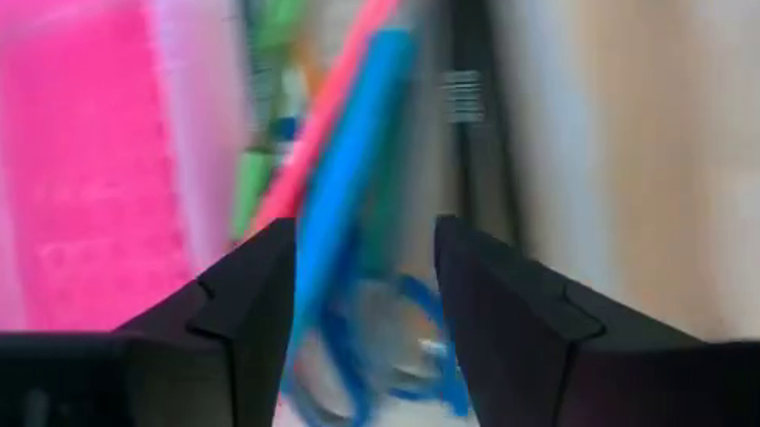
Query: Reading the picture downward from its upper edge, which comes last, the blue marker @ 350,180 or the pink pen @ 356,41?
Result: the blue marker
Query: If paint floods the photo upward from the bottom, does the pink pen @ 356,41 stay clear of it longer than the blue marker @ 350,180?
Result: yes
